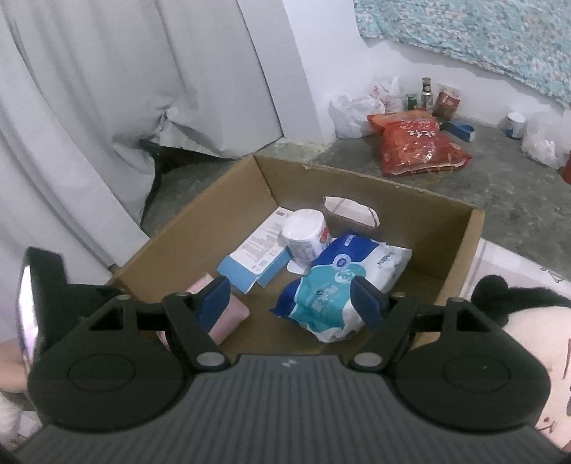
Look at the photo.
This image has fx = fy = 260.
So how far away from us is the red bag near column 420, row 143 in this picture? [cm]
105.0
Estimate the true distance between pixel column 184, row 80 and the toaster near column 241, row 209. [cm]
no toaster in this image
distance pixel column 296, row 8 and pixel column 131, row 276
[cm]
123.6
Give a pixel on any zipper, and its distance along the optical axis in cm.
no zipper visible
